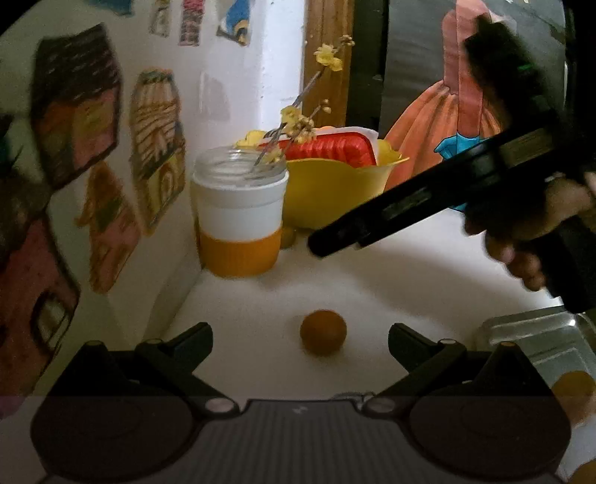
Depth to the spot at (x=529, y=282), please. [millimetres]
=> 136 mm
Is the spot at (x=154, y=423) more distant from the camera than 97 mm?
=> no
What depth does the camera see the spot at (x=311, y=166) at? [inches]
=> 9.6 in
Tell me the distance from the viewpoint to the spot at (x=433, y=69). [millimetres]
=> 493 mm
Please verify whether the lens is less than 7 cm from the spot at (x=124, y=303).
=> no
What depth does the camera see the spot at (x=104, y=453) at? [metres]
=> 0.034 m
